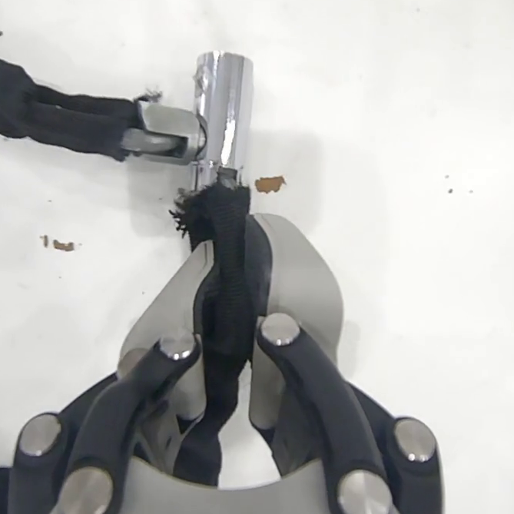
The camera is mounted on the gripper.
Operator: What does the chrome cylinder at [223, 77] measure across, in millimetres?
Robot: 15mm
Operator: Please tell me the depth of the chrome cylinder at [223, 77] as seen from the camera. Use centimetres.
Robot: 11.0cm
